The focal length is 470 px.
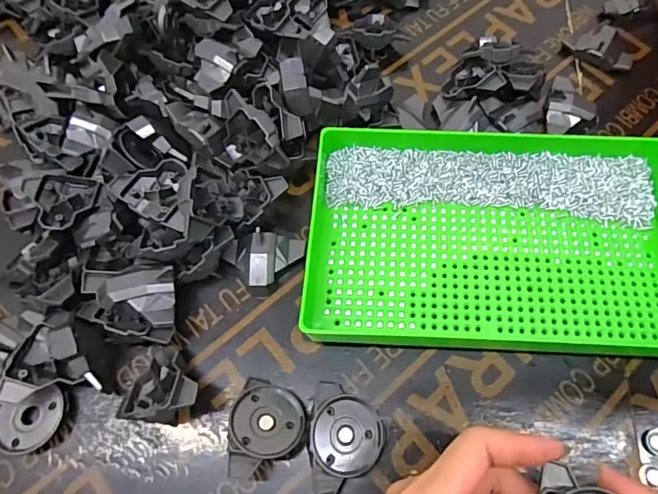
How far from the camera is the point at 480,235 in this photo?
318 mm

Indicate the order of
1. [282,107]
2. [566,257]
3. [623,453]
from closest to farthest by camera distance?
[623,453] → [566,257] → [282,107]

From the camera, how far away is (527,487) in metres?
0.229

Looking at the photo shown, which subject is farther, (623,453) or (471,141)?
(471,141)

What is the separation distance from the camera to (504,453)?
219 mm

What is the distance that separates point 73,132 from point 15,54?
136mm

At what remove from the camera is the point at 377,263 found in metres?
0.319

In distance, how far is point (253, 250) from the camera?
0.328 metres

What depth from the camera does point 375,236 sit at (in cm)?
32.7

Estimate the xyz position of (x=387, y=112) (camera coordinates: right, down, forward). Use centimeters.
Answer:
(4.7, -10.6, 36.1)

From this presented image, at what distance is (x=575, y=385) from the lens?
0.284 meters

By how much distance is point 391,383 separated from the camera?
29.9cm

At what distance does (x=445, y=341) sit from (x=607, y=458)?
11.7cm

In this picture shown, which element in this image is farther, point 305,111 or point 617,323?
point 305,111

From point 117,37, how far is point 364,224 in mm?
229

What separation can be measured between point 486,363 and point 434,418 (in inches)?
1.94

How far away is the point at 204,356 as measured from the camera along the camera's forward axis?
0.322 m

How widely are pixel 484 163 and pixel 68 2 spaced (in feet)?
1.236

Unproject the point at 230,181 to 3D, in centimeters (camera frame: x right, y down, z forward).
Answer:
(-7.1, -4.9, 35.4)

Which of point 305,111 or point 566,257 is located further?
point 305,111

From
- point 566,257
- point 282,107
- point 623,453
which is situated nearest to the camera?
point 623,453

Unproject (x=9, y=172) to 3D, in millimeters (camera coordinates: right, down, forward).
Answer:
(-225, -54, 357)

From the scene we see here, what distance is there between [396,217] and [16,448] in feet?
0.910
